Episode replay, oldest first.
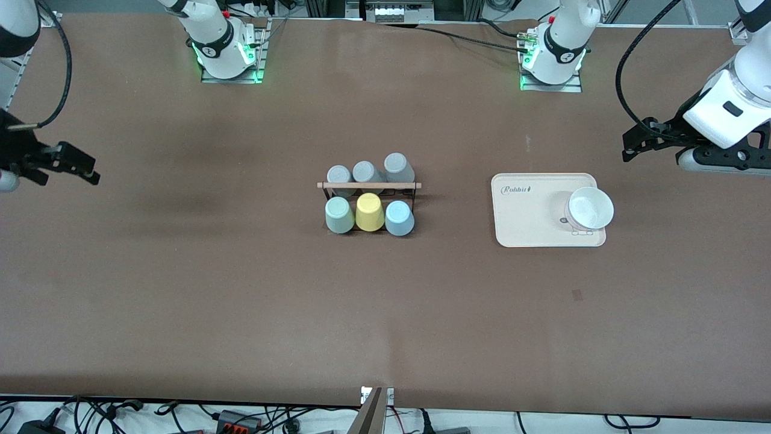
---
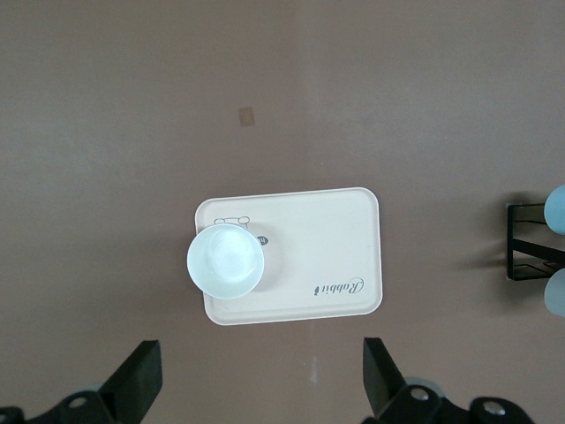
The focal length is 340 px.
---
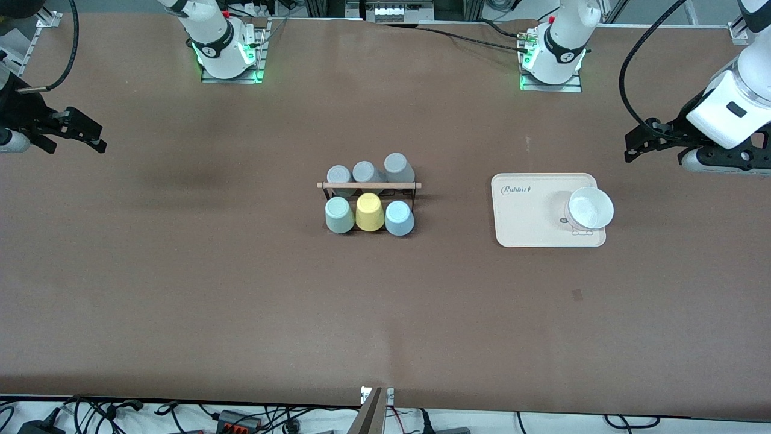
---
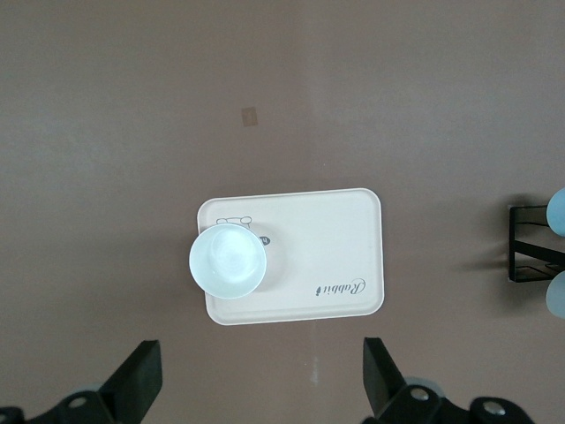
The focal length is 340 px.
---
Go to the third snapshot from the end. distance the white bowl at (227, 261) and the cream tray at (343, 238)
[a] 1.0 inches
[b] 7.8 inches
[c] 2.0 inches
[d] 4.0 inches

b

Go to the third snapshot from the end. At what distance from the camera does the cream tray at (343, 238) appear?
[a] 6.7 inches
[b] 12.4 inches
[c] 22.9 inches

c

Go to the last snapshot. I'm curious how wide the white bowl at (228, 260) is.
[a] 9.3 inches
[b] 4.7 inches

b

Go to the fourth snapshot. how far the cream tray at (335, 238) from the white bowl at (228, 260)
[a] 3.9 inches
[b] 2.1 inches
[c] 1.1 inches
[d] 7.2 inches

d

